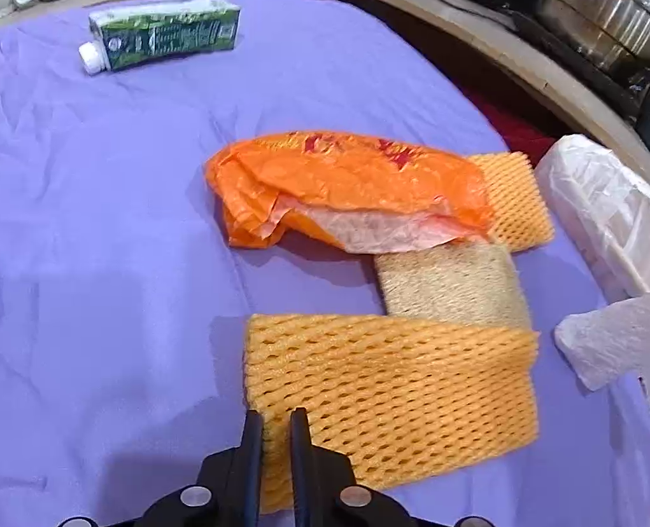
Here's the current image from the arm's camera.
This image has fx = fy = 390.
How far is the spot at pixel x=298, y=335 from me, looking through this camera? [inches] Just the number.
5.5
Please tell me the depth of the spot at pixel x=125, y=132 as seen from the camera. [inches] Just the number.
8.3
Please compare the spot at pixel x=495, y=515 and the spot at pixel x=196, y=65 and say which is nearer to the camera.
spot at pixel x=495, y=515
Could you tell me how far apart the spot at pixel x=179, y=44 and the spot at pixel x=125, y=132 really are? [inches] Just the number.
4.5
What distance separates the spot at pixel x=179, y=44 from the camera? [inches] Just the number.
10.6
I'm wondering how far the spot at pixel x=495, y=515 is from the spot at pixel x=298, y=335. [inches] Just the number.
4.8
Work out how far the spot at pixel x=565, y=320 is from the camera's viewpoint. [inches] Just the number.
8.4
